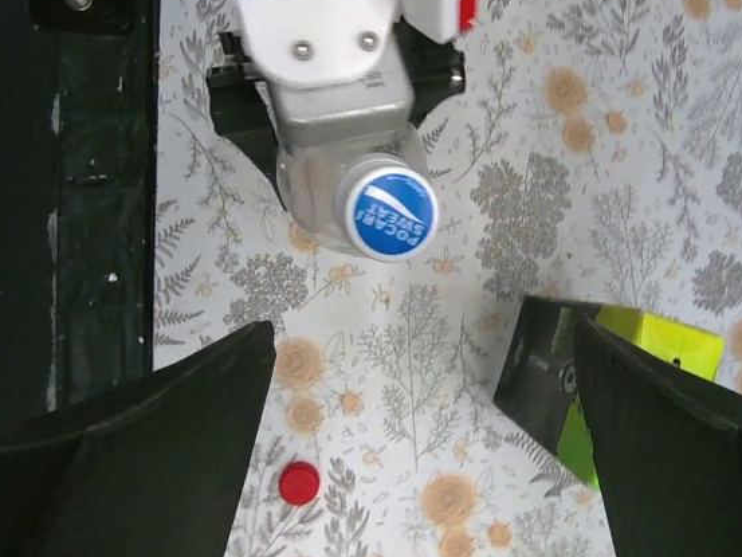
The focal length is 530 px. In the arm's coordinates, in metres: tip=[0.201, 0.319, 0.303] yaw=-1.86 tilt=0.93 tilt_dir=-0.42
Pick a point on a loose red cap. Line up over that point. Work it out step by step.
Loose red cap: pixel (299, 482)
Where the gripper would land: (364, 305)
Error right in the image ≈ -0.049 m
Error up in the image ≈ -0.139 m
Image right, in the arm's axes = (cos(yaw), sin(yaw)) = (cos(-1.86), sin(-1.86)) = (-0.285, -0.958)
Image up, in the arm's axes = (-sin(yaw), cos(yaw)) = (0.958, -0.285)
Move = error right × image right + error up × image up = -0.049 × (-0.285, -0.958) + (-0.139) × (0.958, -0.285) = (-0.119, 0.087) m
New position = tip + move = (0.201, 0.319) + (-0.119, 0.087) = (0.082, 0.406) m
Length of the move = √((-0.119)² + 0.087²) = 0.147 m
Lined up before moving (within 0.02 m)? 0.147 ≥ 0.02, so no
